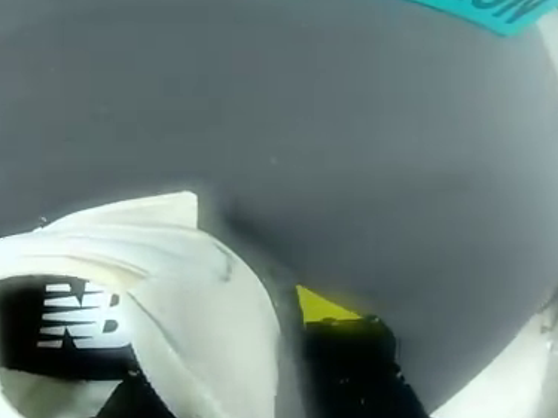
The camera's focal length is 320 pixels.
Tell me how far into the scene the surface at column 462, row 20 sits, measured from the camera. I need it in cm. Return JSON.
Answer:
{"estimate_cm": 27.4}
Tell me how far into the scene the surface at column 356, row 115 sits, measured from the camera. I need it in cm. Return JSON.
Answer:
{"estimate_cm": 20.8}
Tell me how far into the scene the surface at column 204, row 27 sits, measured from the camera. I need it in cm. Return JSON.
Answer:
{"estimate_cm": 17.7}
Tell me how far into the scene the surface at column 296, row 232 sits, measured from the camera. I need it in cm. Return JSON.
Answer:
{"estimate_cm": 18.7}
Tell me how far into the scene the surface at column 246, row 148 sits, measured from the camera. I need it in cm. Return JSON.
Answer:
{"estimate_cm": 18.1}
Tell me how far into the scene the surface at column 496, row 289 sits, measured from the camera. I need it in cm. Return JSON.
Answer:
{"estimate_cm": 25.0}
